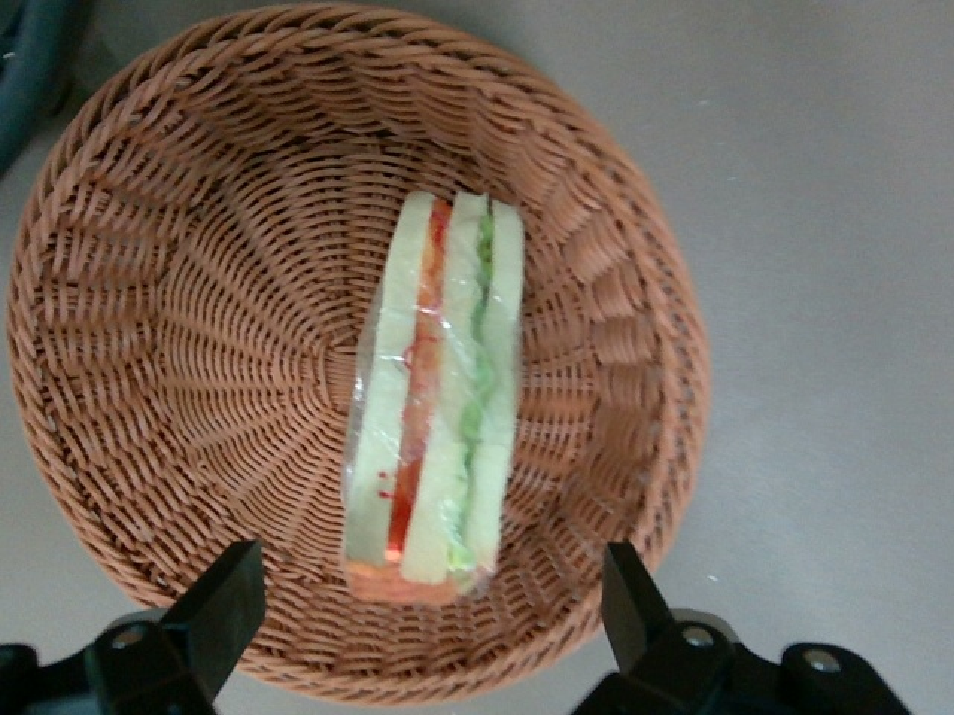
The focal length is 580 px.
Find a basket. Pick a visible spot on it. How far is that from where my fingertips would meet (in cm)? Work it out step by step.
Where the fingertips would meet: pixel (438, 550), depth ≈ 16.3 cm
Basket: pixel (210, 216), depth ≈ 26.5 cm
Ahead = object depth − fingertip depth = 26.5 − 16.3 = 10.2 cm
Right of the fingertips ≈ -11.2 cm
Down from the fingertips ≈ -12.1 cm
Total distance = √(ahead² + right² + down²) = √(10.2² + (-11.2)² + (-12.1)²) = 19.4 cm
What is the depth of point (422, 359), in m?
0.187
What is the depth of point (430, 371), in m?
0.184
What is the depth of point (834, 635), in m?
0.288
